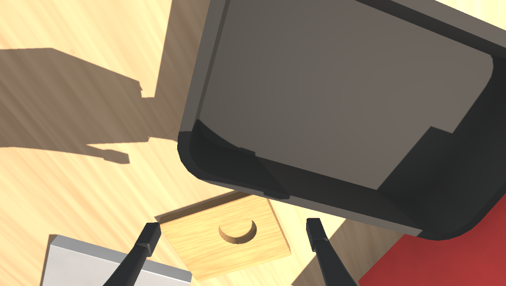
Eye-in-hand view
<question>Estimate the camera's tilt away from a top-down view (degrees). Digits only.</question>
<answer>26</answer>
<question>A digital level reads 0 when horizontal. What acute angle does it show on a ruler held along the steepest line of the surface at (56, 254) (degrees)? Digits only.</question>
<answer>0</answer>
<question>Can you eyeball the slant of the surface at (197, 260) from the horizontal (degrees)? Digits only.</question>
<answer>0</answer>
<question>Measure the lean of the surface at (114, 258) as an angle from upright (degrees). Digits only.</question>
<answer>1</answer>
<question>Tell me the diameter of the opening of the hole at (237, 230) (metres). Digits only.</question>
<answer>0.026</answer>
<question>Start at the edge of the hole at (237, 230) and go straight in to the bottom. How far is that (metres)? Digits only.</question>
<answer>0.006</answer>
